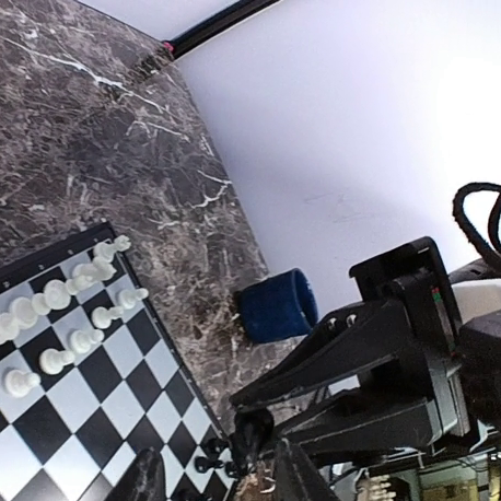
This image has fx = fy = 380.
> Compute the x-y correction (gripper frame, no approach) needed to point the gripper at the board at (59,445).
Left by 9.4cm, then down by 9.2cm.
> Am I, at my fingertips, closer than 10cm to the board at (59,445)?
No.
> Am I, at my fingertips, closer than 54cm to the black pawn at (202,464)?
Yes.
